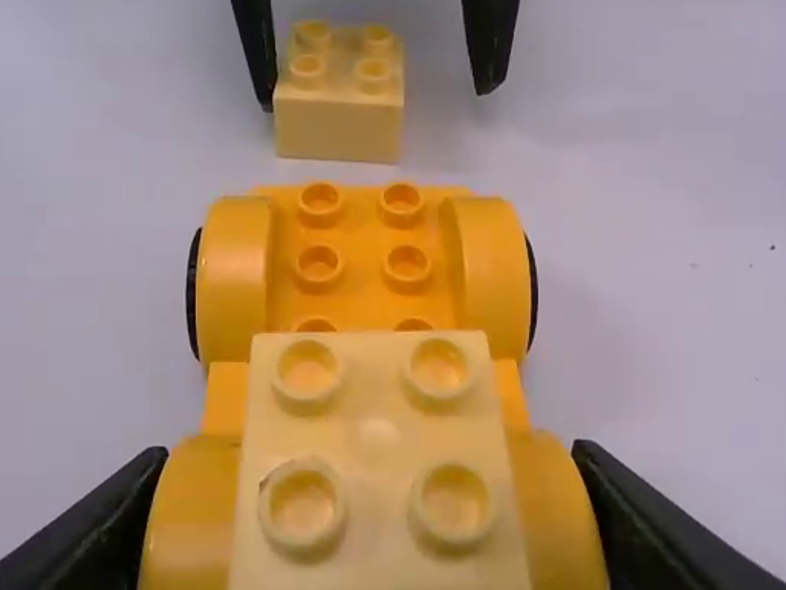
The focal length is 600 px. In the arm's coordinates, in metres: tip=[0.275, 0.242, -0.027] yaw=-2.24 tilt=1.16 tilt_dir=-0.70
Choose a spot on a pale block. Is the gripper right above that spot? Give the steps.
Pale block: pixel (378, 419)
Going straight down, the gripper lands at: (373, 479)
Gap right in the image ≈ -0.002 m
Gap up in the image ≈ -0.003 m
Image right, in the arm's axes = (cos(yaw), sin(yaw)) = (cos(-2.24), sin(-2.24)) = (-0.620, -0.784)
Image up, in the arm's axes = (-sin(yaw), cos(yaw)) = (0.784, -0.620)
Move = gap right × image right + gap up × image up = -0.002 × (-0.620, -0.784) + (-0.003) × (0.784, -0.620) = (-0.001, 0.003) m
Target = tip + move = (0.275, 0.242) + (-0.001, 0.003) = (0.274, 0.245) m
Distance to move = √((-0.001)² + 0.003²) = 0.003 m
Lined up (within 0.02 m)? 0.003 < 0.02, so yes
